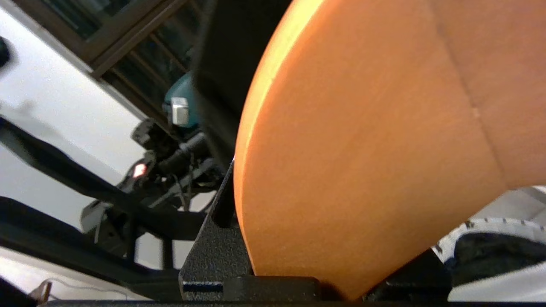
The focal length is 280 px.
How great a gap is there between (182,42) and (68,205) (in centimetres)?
90.5

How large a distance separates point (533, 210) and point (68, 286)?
1.833 meters

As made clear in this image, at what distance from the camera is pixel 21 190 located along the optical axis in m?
0.973

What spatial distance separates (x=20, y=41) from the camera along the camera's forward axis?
1.113m

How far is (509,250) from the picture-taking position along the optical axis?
2.471 ft

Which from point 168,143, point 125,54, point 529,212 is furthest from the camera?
point 125,54

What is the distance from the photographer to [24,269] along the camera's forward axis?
3.293 feet

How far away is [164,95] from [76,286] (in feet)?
3.132

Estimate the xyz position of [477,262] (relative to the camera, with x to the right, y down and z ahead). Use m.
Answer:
(0.564, 0.304, 0.762)

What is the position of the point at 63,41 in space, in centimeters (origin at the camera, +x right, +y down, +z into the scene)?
(-95.0, -49.9, 123.0)

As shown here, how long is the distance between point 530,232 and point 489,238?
0.313 feet

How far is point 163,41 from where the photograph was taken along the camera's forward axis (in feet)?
4.498

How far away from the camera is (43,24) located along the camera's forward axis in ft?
3.869

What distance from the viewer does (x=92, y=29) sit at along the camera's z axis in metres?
1.266

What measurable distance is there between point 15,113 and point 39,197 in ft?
1.513

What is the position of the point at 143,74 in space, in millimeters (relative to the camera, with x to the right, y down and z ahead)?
(-673, -399, 1409)

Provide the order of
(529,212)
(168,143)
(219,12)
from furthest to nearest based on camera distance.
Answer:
(529,212) → (168,143) → (219,12)

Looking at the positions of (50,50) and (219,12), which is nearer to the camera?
(219,12)

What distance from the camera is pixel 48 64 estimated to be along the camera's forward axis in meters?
1.183

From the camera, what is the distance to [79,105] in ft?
4.273

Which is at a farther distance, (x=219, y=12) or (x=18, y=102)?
(x=18, y=102)

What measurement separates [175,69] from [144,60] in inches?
6.06
